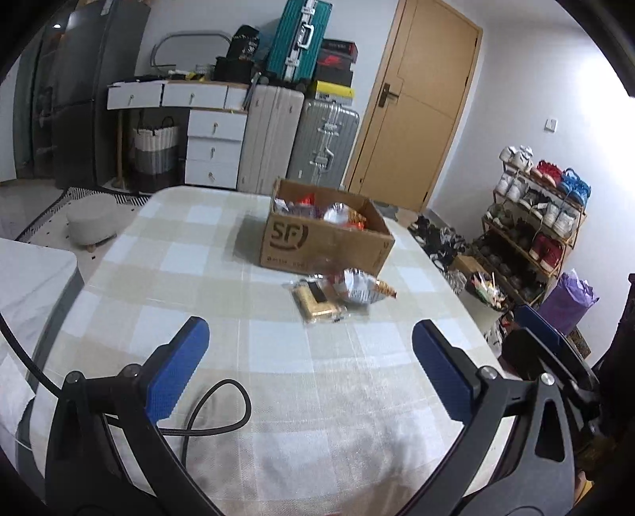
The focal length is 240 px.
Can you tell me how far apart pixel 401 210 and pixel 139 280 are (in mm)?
2818

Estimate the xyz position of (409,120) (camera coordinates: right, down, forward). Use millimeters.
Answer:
(1086, -1461, 2296)

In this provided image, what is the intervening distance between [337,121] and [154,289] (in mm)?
1516

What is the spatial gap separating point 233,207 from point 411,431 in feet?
2.202

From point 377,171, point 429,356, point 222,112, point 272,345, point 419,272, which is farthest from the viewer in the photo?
point 377,171

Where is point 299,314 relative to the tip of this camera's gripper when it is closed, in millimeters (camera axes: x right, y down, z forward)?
(-22, 78, 293)

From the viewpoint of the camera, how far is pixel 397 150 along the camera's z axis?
249.1cm

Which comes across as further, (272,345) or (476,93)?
(476,93)

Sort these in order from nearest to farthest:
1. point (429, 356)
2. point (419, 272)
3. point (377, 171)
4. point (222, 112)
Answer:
point (429, 356)
point (419, 272)
point (222, 112)
point (377, 171)

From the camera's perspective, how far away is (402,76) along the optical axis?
6.451ft

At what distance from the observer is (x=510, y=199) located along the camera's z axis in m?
1.557

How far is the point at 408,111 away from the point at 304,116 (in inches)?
59.88

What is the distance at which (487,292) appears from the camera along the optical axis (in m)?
1.158

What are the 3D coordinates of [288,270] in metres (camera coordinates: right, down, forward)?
(-0.048, 0.040, 0.495)

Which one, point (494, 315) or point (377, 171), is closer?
point (494, 315)

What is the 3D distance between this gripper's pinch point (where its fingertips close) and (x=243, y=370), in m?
0.244

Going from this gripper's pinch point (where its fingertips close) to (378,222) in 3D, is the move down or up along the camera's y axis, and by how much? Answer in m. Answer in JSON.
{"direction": "up", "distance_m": 0.100}

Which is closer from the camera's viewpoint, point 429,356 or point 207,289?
point 429,356

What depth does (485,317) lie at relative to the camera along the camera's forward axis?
1.159 metres

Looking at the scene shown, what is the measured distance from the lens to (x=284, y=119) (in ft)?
4.681

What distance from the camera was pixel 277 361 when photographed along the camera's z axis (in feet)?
1.105

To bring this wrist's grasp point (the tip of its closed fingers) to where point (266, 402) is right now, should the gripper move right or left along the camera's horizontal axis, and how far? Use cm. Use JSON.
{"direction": "left", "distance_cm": 6.1}

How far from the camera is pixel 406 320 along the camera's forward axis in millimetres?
480

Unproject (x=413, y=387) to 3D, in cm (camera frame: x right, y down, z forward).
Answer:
(17.5, 23.6, 34.8)

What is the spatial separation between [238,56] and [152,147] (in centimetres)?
88.8

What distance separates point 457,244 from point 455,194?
802 mm

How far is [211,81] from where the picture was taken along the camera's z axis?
3.999 ft
